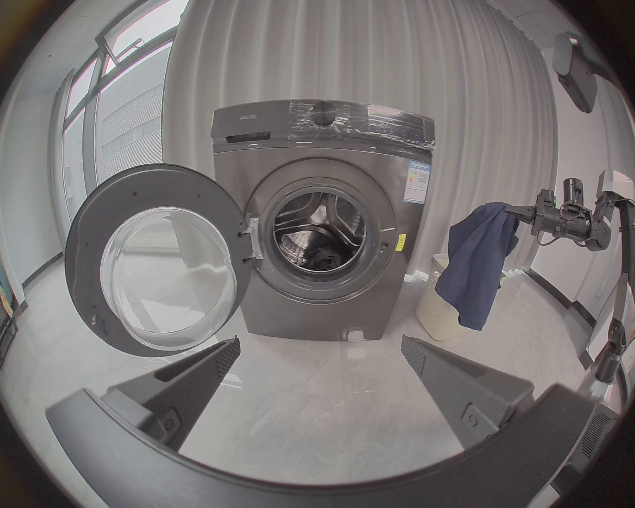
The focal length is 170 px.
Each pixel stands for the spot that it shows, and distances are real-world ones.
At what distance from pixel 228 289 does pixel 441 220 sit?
4.127ft

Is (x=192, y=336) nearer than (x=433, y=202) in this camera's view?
Yes

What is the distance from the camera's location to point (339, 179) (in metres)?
0.415

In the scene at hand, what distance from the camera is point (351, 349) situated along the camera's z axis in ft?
2.182

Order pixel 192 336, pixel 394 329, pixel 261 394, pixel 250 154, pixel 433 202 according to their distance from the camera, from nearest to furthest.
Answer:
pixel 192 336 < pixel 250 154 < pixel 261 394 < pixel 394 329 < pixel 433 202

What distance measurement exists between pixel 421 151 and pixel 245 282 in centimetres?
59.6

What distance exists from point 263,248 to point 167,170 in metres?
0.326

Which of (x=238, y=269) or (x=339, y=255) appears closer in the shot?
(x=238, y=269)

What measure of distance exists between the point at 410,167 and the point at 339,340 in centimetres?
68.3

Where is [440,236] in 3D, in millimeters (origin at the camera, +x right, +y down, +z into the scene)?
(857, -117, 1032)

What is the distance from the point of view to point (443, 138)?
73.0cm

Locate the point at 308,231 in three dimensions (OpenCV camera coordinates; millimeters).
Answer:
(-38, -102, 778)

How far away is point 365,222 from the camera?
457mm

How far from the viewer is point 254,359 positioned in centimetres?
59.8

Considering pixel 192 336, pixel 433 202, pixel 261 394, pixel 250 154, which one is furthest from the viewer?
pixel 433 202

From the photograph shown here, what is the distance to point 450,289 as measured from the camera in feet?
1.228

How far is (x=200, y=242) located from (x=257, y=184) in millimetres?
209

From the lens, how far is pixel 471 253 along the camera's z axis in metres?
0.333

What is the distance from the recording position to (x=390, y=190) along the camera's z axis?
41.1cm

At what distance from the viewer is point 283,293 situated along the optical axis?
573 millimetres

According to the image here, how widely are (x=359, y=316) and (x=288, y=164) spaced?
1.837 ft

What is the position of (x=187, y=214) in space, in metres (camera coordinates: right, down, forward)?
(-0.265, -0.080, 0.296)
